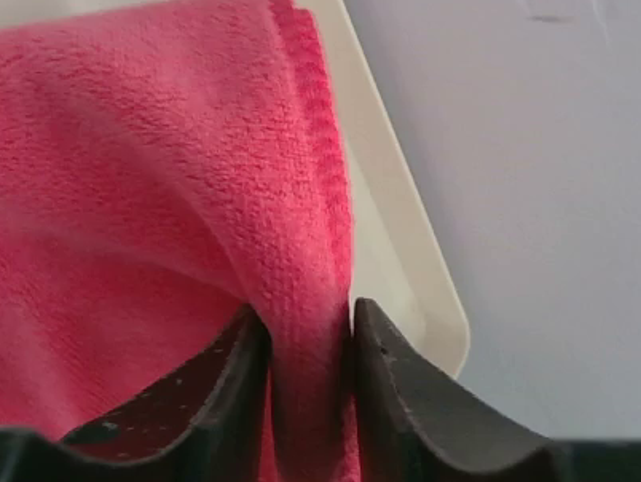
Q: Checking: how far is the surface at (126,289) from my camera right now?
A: ~15.4 cm.
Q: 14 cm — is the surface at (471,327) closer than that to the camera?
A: No.
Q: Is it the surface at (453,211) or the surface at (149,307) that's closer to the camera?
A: The surface at (149,307).
